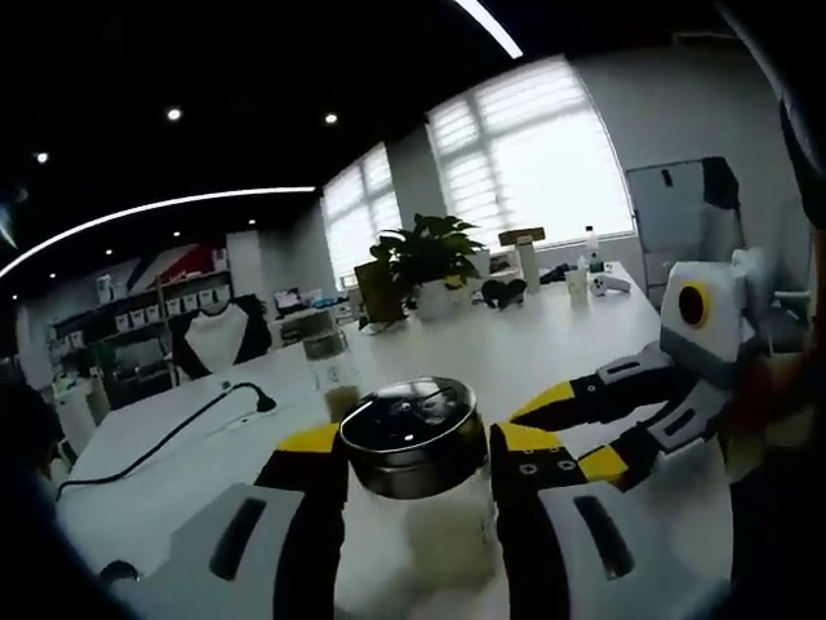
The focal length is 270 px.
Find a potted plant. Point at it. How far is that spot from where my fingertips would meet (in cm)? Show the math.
Where the fingertips would meet: pixel (416, 411), depth ≈ 12.4 cm
Potted plant: pixel (426, 257), depth ≈ 89.5 cm
Forward = object depth - fingertip depth = 89.5 - 12.4 = 77.1 cm
Right of the fingertips ≈ 1.9 cm
Down from the fingertips ≈ -21.5 cm
Distance = sqrt(forward^2 + right^2 + down^2) = sqrt(77.1^2 + 1.9^2 + (-21.5)^2) = 80.1 cm
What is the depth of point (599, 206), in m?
1.723
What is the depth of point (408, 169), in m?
2.768
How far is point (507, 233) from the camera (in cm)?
167.4
